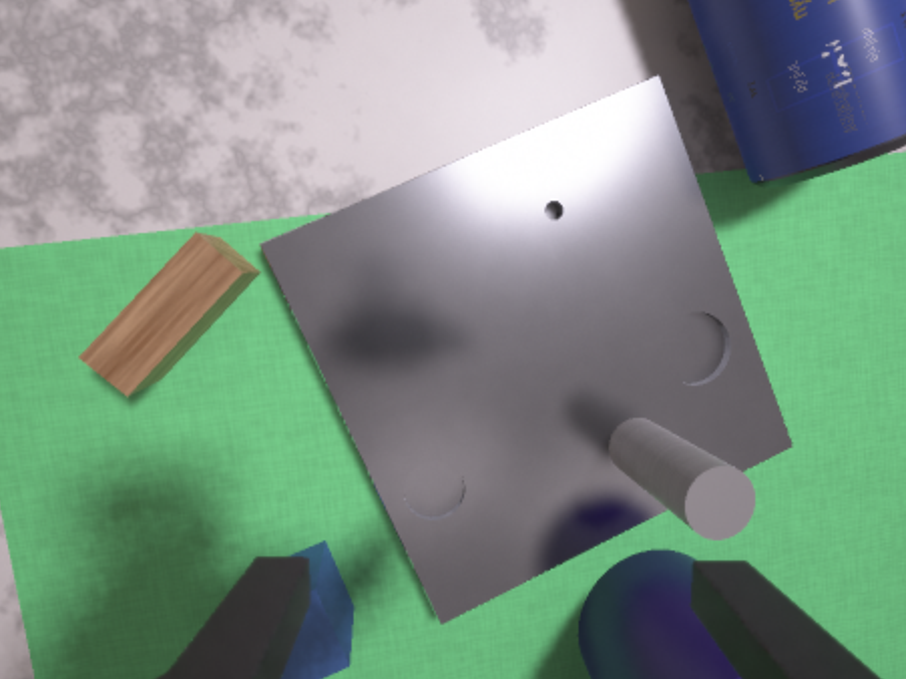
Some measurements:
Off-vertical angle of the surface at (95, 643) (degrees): 90
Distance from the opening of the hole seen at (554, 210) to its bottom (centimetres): 0.9
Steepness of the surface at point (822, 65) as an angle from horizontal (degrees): 40
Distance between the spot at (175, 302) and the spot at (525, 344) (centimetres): 14.6
